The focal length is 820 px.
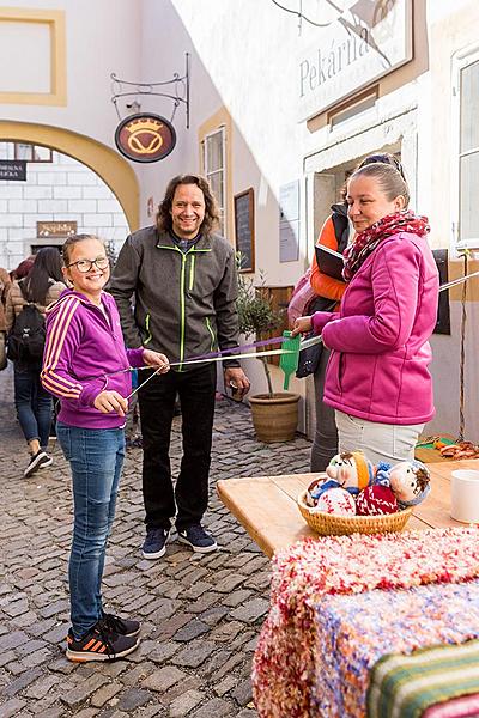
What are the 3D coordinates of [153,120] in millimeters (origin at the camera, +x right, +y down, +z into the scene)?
(-1163, -3246, 11109)

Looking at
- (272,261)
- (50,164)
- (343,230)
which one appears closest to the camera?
(343,230)

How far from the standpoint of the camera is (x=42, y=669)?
298 cm

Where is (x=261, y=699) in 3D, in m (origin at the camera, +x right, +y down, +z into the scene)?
(0.04, 0.66, 1.57)

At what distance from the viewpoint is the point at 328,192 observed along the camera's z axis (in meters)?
6.86

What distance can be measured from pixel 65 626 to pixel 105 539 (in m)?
0.61

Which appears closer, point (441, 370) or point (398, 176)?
point (398, 176)

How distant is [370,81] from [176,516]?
3.27 metres

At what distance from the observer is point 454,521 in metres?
1.90

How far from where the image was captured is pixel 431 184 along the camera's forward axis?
4.92 metres

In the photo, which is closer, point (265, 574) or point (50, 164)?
point (265, 574)

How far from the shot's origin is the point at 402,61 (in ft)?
16.8

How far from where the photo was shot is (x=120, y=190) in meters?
13.4

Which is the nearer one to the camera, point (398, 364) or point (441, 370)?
point (398, 364)

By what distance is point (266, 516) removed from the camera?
1946 millimetres

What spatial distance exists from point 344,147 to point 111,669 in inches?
173

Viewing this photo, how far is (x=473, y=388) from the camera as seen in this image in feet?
15.0

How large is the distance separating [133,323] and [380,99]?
105 inches

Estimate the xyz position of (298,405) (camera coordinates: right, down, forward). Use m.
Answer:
(0.53, 0.41, 7.25)

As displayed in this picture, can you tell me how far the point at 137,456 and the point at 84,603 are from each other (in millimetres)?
3597

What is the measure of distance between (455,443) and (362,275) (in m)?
2.44

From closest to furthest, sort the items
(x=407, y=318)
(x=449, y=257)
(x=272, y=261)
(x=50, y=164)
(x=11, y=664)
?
1. (x=407, y=318)
2. (x=11, y=664)
3. (x=449, y=257)
4. (x=272, y=261)
5. (x=50, y=164)

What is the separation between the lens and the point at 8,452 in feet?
23.1
